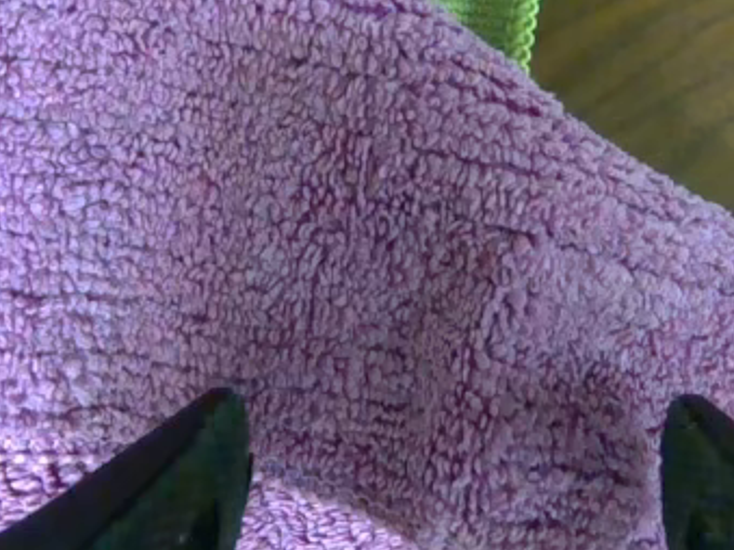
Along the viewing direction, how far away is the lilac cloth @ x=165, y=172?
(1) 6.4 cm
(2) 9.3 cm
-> (2)
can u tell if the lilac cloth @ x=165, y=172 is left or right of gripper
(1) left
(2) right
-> (1)
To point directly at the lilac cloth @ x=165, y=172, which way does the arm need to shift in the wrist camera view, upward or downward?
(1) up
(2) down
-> (1)
